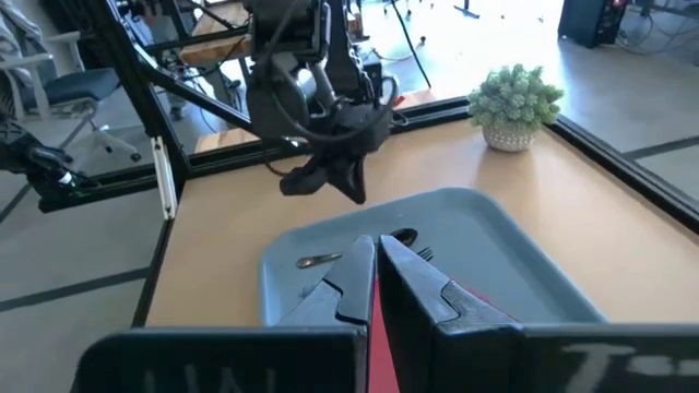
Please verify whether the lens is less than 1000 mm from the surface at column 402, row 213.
Yes.

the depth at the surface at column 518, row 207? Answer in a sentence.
Its depth is about 553 mm.

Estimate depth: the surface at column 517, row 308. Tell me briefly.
About 411 mm from the camera.

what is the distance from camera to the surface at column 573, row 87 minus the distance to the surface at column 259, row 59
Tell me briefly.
Around 2583 mm, I think.

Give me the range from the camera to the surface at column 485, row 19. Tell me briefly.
Looks like 4645 mm.

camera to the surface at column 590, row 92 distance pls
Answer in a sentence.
It's roughly 2824 mm from the lens.

